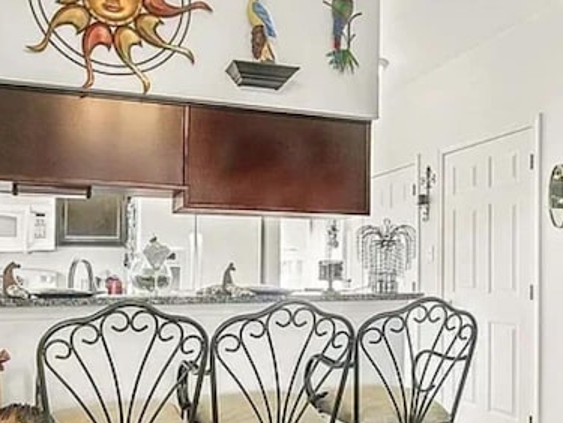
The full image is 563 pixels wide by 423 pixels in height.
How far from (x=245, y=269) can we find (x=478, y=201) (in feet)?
5.62

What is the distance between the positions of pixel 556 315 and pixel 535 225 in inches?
22.1

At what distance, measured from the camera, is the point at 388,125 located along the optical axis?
5696 mm

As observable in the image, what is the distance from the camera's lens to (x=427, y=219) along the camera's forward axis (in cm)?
506

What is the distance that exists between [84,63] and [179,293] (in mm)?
1104

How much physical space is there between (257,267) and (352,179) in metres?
1.13

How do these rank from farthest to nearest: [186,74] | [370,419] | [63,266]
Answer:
[63,266]
[186,74]
[370,419]

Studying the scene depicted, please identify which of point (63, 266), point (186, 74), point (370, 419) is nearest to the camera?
point (370, 419)

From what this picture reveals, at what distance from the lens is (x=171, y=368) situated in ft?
8.75

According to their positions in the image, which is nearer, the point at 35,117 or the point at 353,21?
the point at 35,117

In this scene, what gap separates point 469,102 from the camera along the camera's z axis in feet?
15.2

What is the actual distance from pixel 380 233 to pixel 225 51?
46.7 inches

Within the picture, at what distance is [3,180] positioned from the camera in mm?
2622

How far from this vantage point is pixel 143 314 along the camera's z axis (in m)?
2.55

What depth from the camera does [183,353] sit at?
8.48 ft

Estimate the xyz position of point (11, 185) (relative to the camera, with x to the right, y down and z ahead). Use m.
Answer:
(-1.16, -0.11, 2.69)

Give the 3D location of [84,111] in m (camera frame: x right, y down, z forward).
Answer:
(-0.86, -0.43, 2.77)

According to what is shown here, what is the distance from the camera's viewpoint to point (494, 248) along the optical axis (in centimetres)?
432

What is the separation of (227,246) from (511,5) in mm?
2209

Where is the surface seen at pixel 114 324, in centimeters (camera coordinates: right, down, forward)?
(-68, 47, 255)

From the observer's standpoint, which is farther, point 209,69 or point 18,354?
point 209,69

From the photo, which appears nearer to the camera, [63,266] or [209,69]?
[209,69]

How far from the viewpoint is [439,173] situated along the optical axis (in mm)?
4909
